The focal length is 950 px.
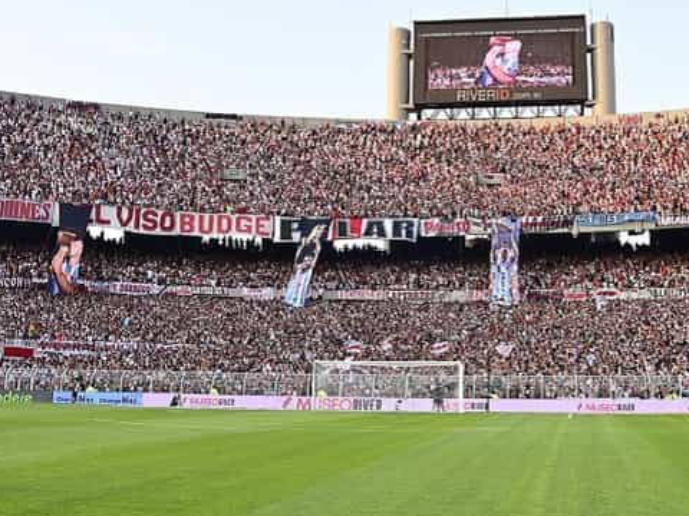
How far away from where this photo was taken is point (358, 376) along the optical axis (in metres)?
42.0

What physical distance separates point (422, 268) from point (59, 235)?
21.5 metres

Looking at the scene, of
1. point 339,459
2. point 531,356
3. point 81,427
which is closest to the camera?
point 339,459

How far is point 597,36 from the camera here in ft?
212

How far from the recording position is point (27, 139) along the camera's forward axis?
62.8 m

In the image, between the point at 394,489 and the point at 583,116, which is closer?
the point at 394,489

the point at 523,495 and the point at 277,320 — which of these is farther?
the point at 277,320

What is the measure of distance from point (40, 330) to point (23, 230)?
979 centimetres

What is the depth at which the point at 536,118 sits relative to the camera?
65.0m

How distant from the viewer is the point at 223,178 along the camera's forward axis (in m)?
63.3

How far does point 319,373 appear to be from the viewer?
42983 millimetres

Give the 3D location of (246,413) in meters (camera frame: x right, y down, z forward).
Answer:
(-3.59, 5.80, 36.19)

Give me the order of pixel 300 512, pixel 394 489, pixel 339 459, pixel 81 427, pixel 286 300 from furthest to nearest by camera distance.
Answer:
pixel 286 300 → pixel 81 427 → pixel 339 459 → pixel 394 489 → pixel 300 512

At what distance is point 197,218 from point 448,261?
51.6 feet

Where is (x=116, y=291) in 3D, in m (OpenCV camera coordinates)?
(-13.27, 1.95, 57.83)

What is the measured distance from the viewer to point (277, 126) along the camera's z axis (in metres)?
67.5

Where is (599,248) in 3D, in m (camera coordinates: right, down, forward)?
(16.01, -0.57, 58.08)

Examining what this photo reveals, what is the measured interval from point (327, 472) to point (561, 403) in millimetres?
28176

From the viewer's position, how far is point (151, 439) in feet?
66.7

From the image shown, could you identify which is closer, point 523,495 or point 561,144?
point 523,495

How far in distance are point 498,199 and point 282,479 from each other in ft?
160

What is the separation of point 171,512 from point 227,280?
165 feet

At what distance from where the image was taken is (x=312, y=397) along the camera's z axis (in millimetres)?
42263
